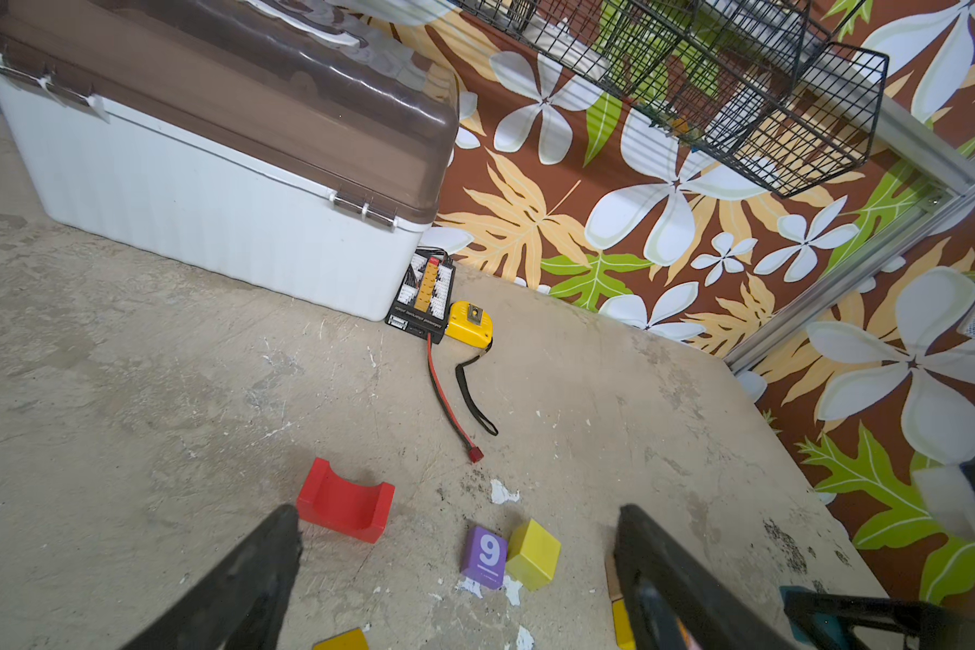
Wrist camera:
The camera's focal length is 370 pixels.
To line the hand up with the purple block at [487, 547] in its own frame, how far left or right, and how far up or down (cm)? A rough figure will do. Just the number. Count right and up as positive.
(2, -18)
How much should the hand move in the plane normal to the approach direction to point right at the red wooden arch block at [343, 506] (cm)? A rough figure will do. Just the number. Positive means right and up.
(-8, -14)
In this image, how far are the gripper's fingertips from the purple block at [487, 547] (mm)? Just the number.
215
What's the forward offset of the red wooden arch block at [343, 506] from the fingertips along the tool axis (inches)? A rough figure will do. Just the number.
5
